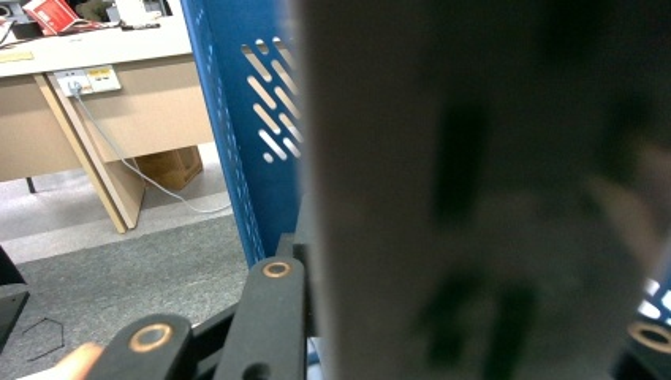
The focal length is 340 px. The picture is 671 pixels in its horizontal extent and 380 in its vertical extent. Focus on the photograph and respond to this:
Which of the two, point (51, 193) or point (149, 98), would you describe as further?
point (51, 193)

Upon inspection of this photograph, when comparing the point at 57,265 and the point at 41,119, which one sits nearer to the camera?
the point at 41,119

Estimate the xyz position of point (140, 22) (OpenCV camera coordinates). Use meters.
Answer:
(-0.736, -0.634, 1.291)

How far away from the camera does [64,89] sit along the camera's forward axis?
111.9 centimetres

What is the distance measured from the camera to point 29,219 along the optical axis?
1.59 metres

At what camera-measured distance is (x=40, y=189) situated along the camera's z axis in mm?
1802

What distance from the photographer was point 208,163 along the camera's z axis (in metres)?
1.92

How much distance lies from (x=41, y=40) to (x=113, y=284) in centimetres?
89.7

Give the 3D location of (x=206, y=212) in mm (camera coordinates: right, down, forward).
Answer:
(-573, 105, 1544)

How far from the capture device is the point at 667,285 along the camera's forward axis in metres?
0.22

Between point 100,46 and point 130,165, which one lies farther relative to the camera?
point 130,165

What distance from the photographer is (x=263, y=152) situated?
253 millimetres

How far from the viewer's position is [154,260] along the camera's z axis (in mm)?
1316

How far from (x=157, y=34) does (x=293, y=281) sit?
1.38 meters

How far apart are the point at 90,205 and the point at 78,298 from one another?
635 mm

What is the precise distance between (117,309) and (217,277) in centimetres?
32.7

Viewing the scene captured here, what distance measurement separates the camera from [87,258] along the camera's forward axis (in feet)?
4.41

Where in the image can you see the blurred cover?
(492, 197)
